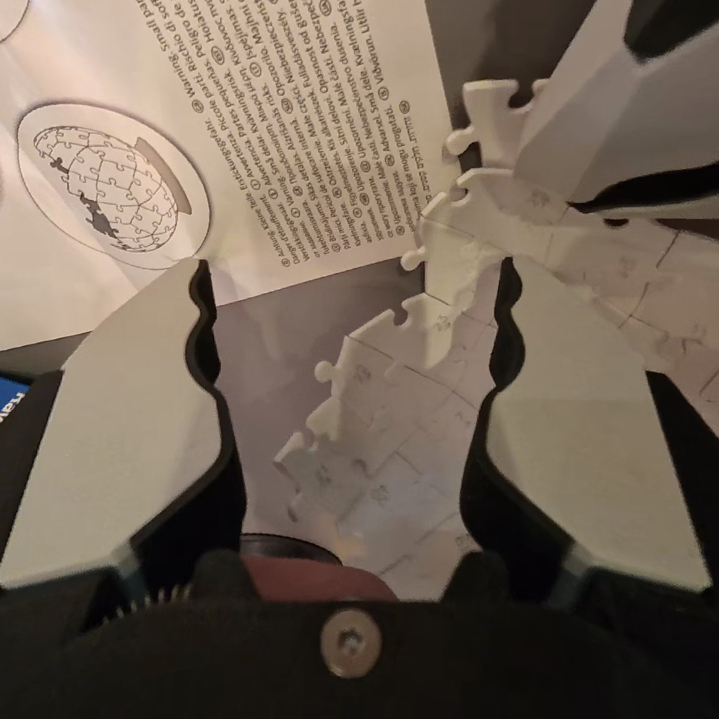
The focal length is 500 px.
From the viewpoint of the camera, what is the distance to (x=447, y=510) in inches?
6.38

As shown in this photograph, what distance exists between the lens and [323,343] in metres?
0.171

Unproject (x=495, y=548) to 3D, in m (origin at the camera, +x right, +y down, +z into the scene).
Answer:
(0.019, 0.026, 0.076)

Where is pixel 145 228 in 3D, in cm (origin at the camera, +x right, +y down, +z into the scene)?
(-6.1, -3.8, 13.6)

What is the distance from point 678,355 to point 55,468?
5.41 inches

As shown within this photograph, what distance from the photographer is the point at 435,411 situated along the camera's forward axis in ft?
0.520

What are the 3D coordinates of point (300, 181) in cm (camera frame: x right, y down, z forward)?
(-1.6, -4.7, 12.3)

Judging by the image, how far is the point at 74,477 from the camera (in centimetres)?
7.1

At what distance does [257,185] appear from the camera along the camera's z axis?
124mm

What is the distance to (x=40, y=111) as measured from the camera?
0.363 feet

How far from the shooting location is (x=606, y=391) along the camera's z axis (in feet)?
0.278

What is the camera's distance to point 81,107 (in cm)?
10.9

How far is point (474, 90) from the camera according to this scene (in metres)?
0.103
